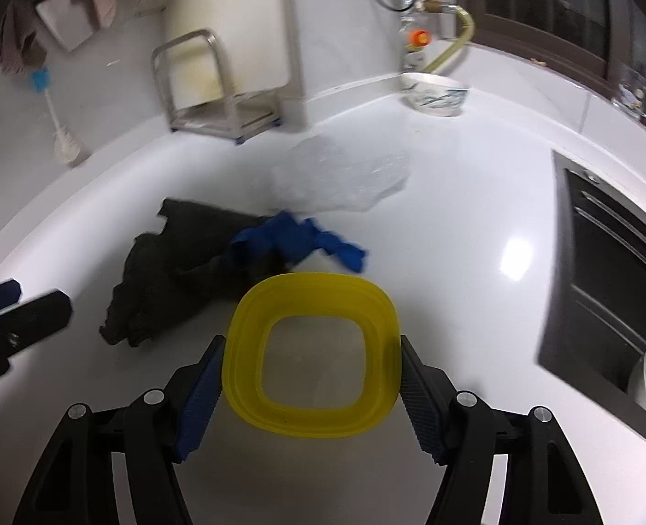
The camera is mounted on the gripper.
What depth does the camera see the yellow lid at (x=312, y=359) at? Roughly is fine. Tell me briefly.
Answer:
About 6 in.
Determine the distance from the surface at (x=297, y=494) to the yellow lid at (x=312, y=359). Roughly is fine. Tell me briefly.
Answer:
About 3 in.
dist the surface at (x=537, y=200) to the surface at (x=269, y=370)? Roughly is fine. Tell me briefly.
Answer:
About 12 in.
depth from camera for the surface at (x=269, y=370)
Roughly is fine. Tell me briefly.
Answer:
About 5 in from the camera.
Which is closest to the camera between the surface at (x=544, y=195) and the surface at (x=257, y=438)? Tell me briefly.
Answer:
The surface at (x=257, y=438), it seems.
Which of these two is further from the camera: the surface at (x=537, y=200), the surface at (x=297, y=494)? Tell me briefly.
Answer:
the surface at (x=537, y=200)
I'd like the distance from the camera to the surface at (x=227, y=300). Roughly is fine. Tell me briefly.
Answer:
7 in.
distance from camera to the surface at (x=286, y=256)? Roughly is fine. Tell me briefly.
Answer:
Around 6 in.
